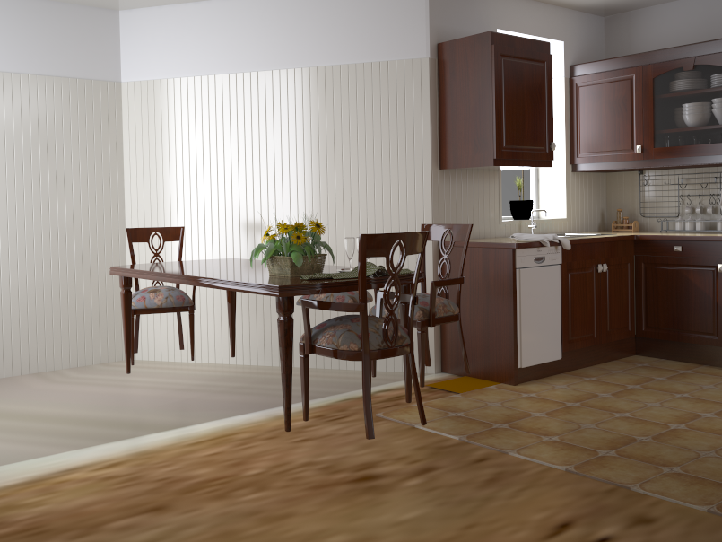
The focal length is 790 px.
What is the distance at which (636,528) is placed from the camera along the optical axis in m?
2.58

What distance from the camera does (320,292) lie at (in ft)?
9.72

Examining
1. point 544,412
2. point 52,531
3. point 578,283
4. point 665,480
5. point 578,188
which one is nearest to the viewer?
point 52,531

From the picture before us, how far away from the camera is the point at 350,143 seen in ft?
16.4

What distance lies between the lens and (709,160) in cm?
497

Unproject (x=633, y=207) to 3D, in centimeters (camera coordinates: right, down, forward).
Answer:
(203, -47, 590)

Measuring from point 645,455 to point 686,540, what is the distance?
0.81m

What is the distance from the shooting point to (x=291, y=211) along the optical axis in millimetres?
5161

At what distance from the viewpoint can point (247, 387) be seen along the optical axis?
185 inches

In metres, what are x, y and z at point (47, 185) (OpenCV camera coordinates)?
(-2.07, -0.57, 5.21)

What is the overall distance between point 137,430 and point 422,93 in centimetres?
255

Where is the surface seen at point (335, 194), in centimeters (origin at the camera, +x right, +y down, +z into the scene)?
(-16, -49, 506)

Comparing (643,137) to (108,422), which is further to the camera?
(643,137)

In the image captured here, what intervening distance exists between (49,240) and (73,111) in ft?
2.89

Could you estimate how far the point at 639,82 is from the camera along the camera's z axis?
17.3ft

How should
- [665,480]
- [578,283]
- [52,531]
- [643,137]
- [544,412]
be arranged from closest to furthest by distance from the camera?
1. [52,531]
2. [665,480]
3. [544,412]
4. [578,283]
5. [643,137]

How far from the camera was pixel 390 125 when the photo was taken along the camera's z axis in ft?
16.1

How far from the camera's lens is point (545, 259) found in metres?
4.67

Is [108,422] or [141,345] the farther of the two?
[141,345]

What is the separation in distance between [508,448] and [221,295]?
258cm

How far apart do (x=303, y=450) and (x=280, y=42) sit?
2808mm

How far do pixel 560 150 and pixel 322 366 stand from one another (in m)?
2.33

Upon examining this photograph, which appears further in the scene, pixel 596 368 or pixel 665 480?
pixel 596 368
